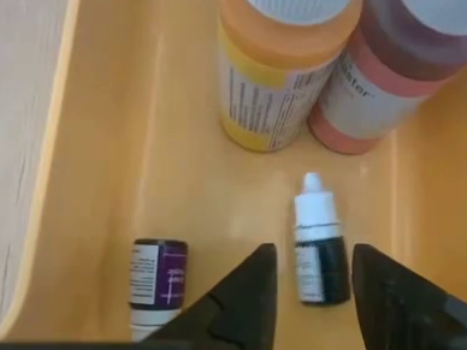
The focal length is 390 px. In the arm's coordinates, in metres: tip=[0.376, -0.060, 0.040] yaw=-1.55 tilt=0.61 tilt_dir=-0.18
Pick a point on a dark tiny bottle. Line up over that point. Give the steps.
Dark tiny bottle: at (318, 245)
Where the gripper would land: (298, 275)
Offset right in the image ≈ 0.006 m
Offset up in the image ≈ 0.011 m
Image right, in the arm's axes = (cos(yaw), sin(yaw)) = (cos(-1.55), sin(-1.55)) = (0.021, -1.000)
Image up, in the arm's axes = (-sin(yaw), cos(yaw)) = (1.000, 0.021)
Move = offset right × image right + offset up × image up = 0.006 × (0.021, -1.000) + 0.011 × (1.000, 0.021) = (0.011, -0.006) m
New position = tip + move = (0.376, -0.060) + (0.011, -0.006) = (0.387, -0.066) m
Length of the move = √(0.011² + (-0.006)²) = 0.013 m
Already lined up (within 0.02 m)? 0.013 < 0.02, so yes
